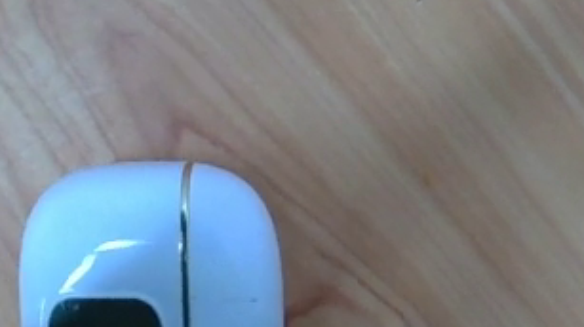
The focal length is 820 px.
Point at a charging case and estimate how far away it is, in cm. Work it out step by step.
Location: (153, 316)
Edges: (22, 314), (282, 314)
Size in pixels = 282 − 22 = 260 px
Physical size ≈ 4.3 cm
Distance = focal length × physical size ÷ size in pixels = 820 × 4.3 ÷ 260 = 13.6 cm
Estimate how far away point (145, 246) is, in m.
0.129
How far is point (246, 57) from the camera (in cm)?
14.7
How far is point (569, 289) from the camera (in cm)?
15.1
